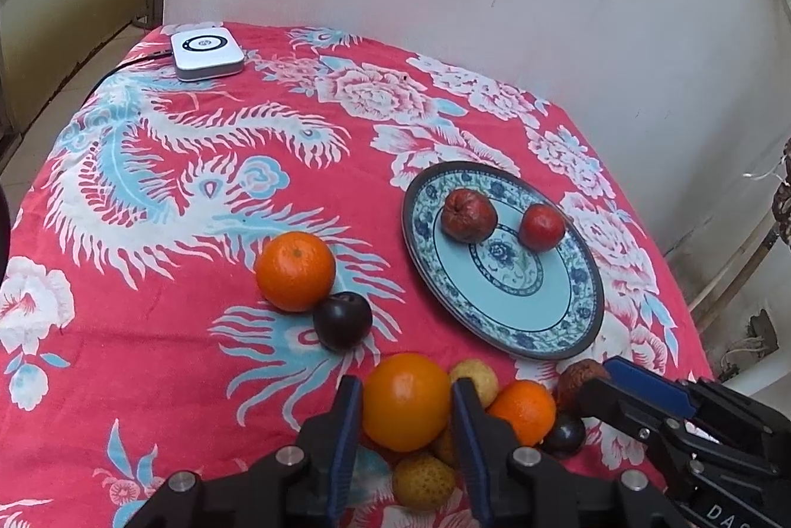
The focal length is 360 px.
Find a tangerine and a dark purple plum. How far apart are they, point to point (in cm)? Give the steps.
Tangerine: at (296, 271), depth ≈ 14.0 cm
Dark purple plum: at (343, 320), depth ≈ 14.3 cm
Difference across the image ≈ 2.7 cm
Depth difference = 14.3 - 14.0 = 0.3 cm
Straight-line distance = √(difference across the image² + depth difference²) = √(2.7² + 0.3²) = 2.7 cm
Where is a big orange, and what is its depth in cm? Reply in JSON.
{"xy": [405, 400], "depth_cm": 11.8}
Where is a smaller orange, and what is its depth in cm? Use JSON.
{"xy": [524, 411], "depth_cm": 13.9}
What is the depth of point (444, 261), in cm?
20.1
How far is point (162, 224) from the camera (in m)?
0.15
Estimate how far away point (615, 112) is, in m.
0.47
